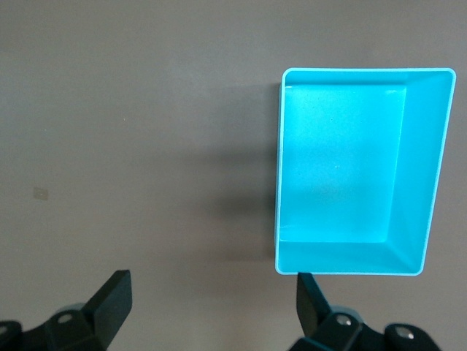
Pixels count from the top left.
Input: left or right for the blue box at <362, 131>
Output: That's right.
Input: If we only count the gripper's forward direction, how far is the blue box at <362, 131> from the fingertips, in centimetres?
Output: 35.6 cm more.
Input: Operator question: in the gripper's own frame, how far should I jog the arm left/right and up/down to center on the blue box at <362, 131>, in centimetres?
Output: Go 24.4 cm right and 10.0 cm up.
